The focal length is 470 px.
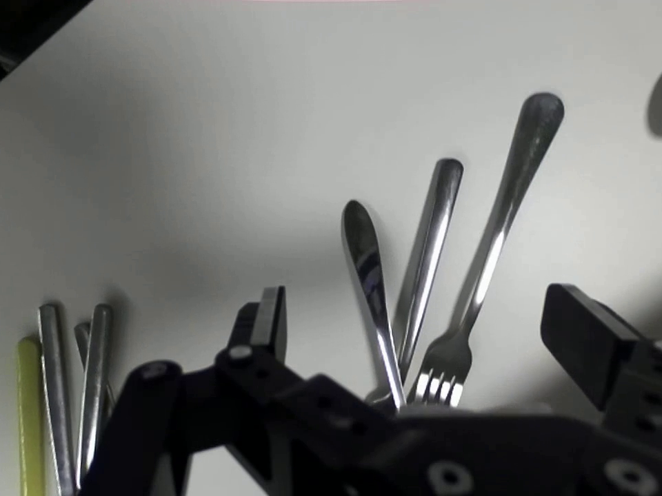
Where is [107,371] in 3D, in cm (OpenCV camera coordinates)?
(-12.3, 6.9, 25.9)

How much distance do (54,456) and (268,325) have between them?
8.51 inches

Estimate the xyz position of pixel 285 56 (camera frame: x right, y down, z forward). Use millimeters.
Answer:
(-24, -99, 243)

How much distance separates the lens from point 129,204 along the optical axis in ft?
0.822

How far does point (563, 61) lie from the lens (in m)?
0.244

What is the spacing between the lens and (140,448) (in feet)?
0.274

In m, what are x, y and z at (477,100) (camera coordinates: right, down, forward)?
(0.076, -0.076, 0.246)

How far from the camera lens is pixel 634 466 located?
0.233 ft

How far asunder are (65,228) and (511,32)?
25.5cm

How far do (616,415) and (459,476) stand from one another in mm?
36

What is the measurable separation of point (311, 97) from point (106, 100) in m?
0.107

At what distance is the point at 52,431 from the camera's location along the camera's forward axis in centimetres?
26.2

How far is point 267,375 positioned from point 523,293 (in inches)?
7.59

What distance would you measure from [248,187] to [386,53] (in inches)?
3.92

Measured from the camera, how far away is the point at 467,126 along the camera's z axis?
0.247 metres

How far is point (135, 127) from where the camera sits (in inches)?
9.69

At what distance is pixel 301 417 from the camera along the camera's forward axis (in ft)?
0.286

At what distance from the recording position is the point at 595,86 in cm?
24.6
